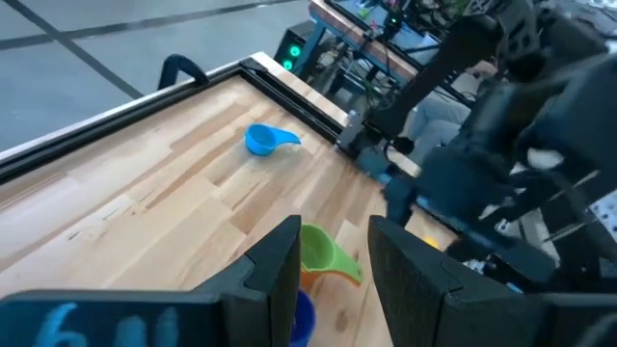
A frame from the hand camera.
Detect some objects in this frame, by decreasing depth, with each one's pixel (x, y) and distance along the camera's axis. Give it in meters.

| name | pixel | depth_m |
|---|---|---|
| dark blue measuring cup | [260, 139] | 0.643 |
| green measuring cup | [320, 254] | 0.510 |

